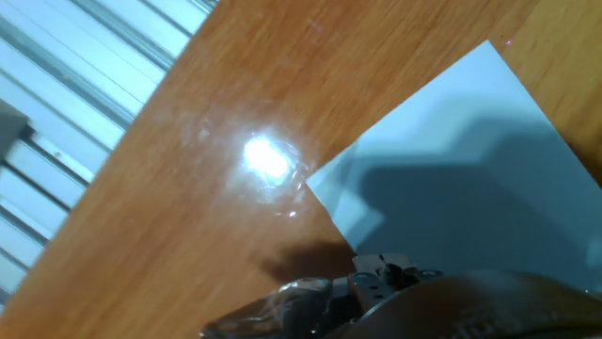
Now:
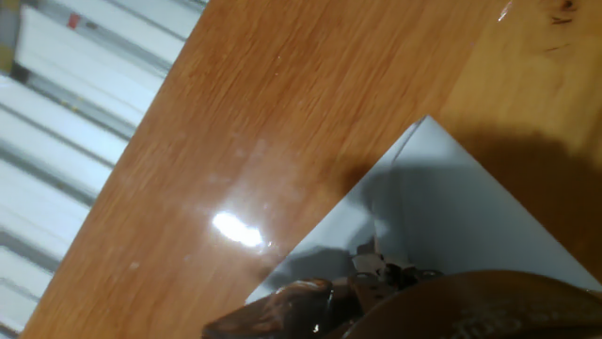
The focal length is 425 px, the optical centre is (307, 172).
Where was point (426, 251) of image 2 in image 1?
[478, 165]
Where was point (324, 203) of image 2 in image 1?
[387, 104]
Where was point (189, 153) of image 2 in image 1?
[265, 34]
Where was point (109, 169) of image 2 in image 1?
[186, 37]
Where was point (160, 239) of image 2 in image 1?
[226, 112]
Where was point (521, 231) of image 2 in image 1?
[573, 160]
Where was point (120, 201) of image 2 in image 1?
[194, 70]
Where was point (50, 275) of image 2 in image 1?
[117, 129]
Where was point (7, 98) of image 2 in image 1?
out of view
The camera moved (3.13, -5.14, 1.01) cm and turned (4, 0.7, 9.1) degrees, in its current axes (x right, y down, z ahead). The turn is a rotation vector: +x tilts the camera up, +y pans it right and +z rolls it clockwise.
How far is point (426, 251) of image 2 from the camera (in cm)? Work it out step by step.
In image 1: (478, 165)
Lens distortion: small
Without the rotation = (478, 165) rotated by (-4, -0.7, -9.1) degrees = (471, 168)
Disparity in y = 168 − 251 = -83 px
Pixels from centre = 168 − 172 = -4 px
Depth = (focal length × move down − pixels from centre × move ahead) ÷ disparity = (425 × (-5.14) − (-4) × 1.01) ÷ (-83) = (-2184.5 − (-4.04)) ÷ (-83) = -2180.46 ÷ (-83) = 26.3 cm
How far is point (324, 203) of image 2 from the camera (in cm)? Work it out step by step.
In image 1: (387, 104)
Lens distortion: small
Without the rotation = (387, 104) rotated by (-4, -0.7, -9.1) degrees = (372, 123)
Disparity in y = 123 − 203 = -80 px
Pixels from centre = 123 − 172 = -49 px
Depth = (focal length × move down − pixels from centre × move ahead) ÷ disparity = (425 × (-5.14) − (-49) × 1.01) ÷ (-80) = (-2184.5 − (-49.49)) ÷ (-80) = -2135.01 ÷ (-80) = 26.7 cm
